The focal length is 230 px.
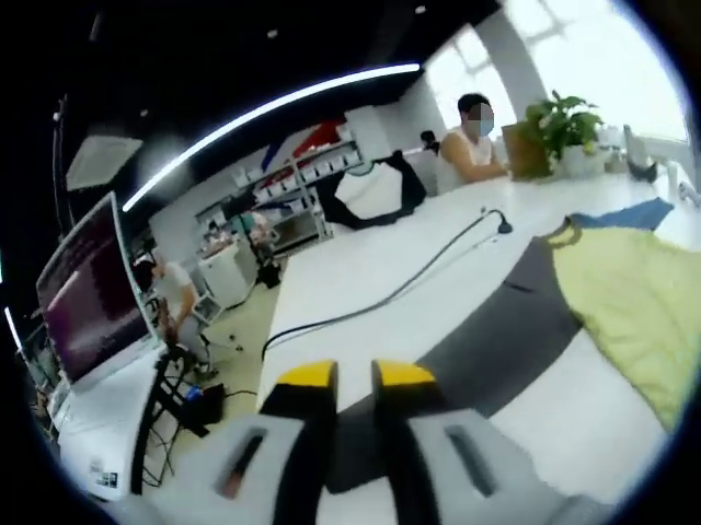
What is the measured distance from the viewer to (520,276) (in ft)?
0.903

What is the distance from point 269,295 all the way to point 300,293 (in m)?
2.552

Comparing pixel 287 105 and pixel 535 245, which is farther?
pixel 287 105

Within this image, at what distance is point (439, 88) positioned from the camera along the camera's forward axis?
9.917 feet

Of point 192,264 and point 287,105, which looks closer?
point 192,264

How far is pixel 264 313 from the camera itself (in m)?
2.412

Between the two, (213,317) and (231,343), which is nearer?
(213,317)

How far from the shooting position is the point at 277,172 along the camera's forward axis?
456.7 cm

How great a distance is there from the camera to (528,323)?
7.91 inches

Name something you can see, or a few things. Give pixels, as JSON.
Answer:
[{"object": "cable", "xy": [405, 284]}]

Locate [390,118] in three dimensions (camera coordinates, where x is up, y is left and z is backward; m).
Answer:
(3.292, -0.785, -4.596)

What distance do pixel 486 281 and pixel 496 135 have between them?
341.7 cm

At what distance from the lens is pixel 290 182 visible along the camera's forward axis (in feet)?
15.117

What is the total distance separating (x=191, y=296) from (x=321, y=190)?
1.385 meters

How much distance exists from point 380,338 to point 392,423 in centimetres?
24.1

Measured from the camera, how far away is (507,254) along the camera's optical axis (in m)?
0.349

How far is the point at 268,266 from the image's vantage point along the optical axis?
10.785ft

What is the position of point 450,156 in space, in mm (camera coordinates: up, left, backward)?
(569, -522, -1107)
